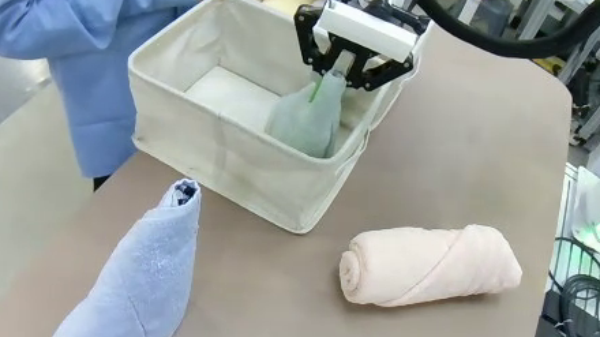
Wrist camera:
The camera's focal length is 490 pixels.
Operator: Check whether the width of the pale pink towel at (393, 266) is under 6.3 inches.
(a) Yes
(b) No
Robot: (a) Yes
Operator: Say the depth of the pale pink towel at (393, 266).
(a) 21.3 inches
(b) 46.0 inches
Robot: (a) 21.3 inches
